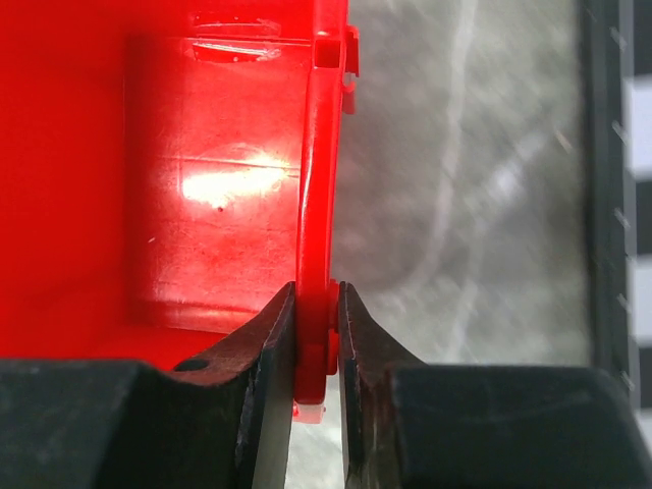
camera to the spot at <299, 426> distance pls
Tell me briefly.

It's roughly 216 millimeters from the lens.

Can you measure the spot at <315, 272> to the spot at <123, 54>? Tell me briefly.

Somewhere around 148 millimeters.

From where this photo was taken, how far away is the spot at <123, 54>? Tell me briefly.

Somewhere near 185 millimeters.

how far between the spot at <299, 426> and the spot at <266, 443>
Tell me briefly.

Just about 156 millimeters.

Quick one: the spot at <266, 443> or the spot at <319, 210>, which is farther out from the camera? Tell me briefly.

It would be the spot at <319, 210>.

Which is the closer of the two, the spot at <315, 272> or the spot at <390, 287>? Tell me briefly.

The spot at <315, 272> is nearer.

